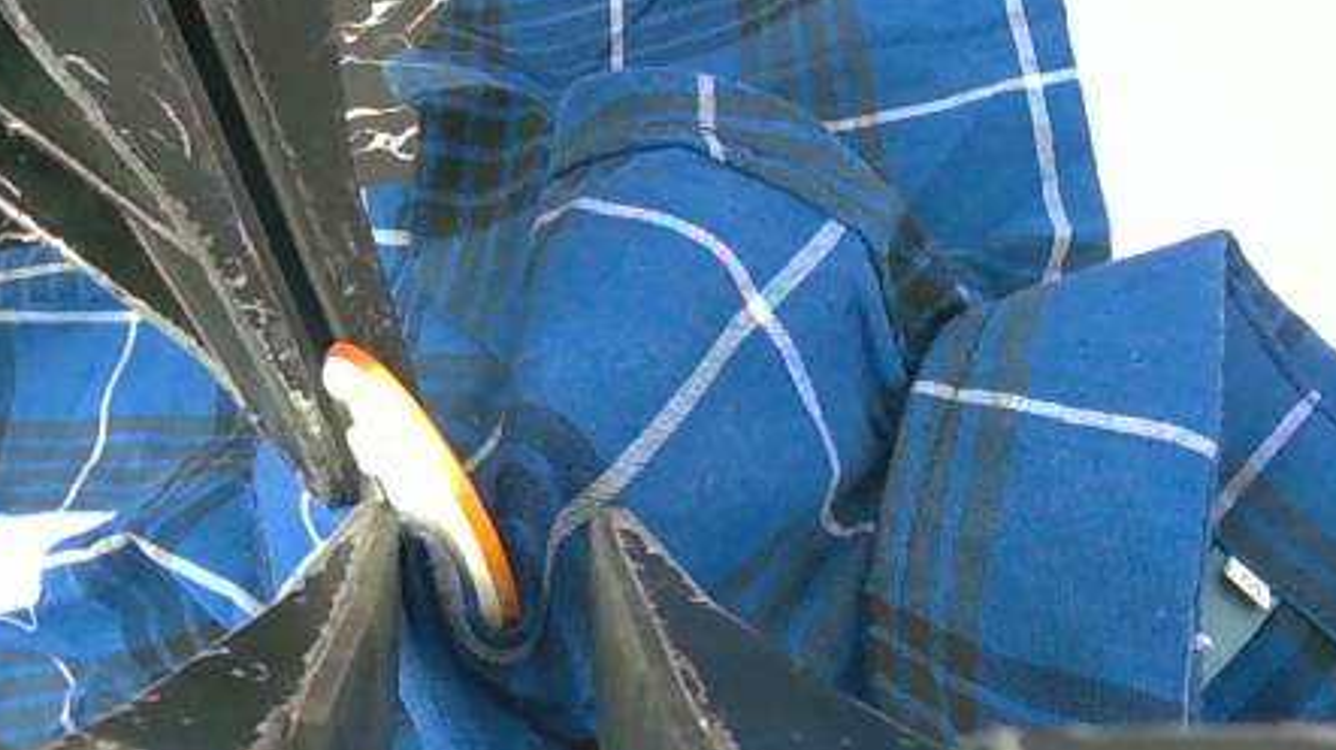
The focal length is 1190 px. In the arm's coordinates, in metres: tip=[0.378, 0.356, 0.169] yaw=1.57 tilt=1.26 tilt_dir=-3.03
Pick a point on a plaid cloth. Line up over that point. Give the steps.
Plaid cloth: at (37, 542)
Spot straight below the gripper: (496, 530)
Gap right in the image ≈ -0.184 m
Gap up in the image ≈ 0.041 m
Image right, in the arm's axes = (cos(yaw), sin(yaw)) = (cos(1.57), sin(1.57)) = (0.001, 1.000)
Image up, in the arm's axes = (-sin(yaw), cos(yaw)) = (-1.000, 0.001)
Move = gap right × image right + gap up × image up = -0.184 × (0.001, 1.000) + 0.041 × (-1.000, 0.001) = (-0.041, -0.184) m
Target = tip + move = (0.378, 0.356) + (-0.041, -0.184) = (0.337, 0.172) m
Length of the move = √((-0.041)² + (-0.184)²) = 0.189 m
Lined up to begin with (within 0.02 m)? 0.189 ≥ 0.02, so no
